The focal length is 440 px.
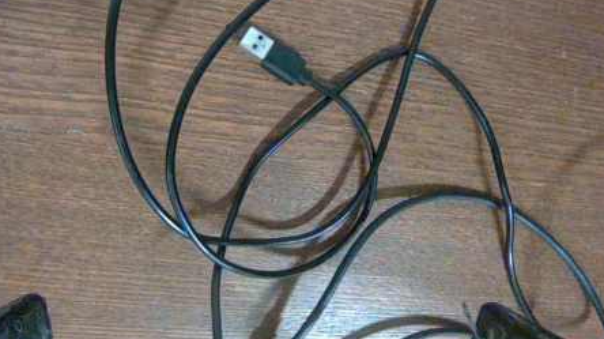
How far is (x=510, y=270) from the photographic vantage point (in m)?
0.24

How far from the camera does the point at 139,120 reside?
0.627ft

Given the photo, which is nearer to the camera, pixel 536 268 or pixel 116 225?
pixel 116 225

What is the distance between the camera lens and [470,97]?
0.23 metres

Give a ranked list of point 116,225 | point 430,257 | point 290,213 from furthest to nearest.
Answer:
point 430,257 → point 290,213 → point 116,225

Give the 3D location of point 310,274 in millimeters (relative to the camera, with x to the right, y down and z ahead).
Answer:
(4, 51, 217)

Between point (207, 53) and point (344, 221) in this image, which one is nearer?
point (207, 53)

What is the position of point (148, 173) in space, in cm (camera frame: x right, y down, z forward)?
(-6.9, 0.2, 19.4)

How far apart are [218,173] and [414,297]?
119 millimetres

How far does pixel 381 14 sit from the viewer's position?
0.711 feet

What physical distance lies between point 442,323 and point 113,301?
165 mm

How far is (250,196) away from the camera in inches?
8.14

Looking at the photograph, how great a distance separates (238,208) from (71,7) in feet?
0.38

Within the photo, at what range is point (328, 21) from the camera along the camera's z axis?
210 mm

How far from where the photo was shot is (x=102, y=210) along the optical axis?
190 millimetres

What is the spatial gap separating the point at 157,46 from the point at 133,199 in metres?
0.07

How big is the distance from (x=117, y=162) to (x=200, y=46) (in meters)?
0.06

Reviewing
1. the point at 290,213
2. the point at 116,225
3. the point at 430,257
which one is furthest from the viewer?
the point at 430,257

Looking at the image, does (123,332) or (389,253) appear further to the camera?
(389,253)

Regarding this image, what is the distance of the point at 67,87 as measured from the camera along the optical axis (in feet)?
0.60

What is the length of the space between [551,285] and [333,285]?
0.13 m

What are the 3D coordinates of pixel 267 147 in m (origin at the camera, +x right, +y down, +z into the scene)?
(-0.017, -0.010, 0.206)

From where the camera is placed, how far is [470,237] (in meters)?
0.24
